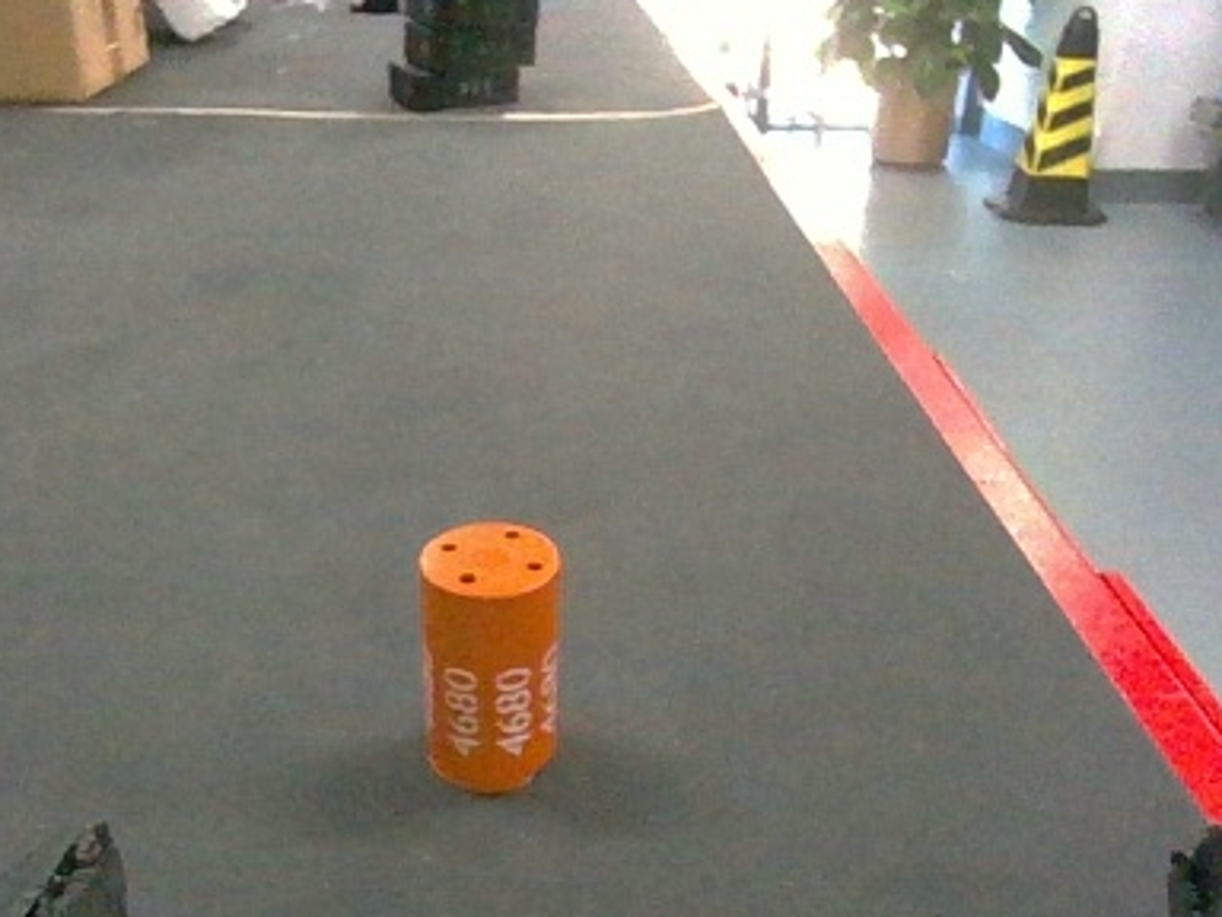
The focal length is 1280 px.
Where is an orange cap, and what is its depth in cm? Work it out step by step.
Pixel: (485, 574)
Opposite edges: (490, 523), (490, 791)
Size in pixels = 791 - 523 = 268 px
Physical size ~ 8.9 cm
Depth = focal length * physical size / size in pixels = 1280 * 8.9 / 268 = 42.5 cm
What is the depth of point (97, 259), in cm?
94.3
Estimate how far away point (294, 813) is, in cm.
41.7
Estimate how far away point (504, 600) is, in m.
0.388
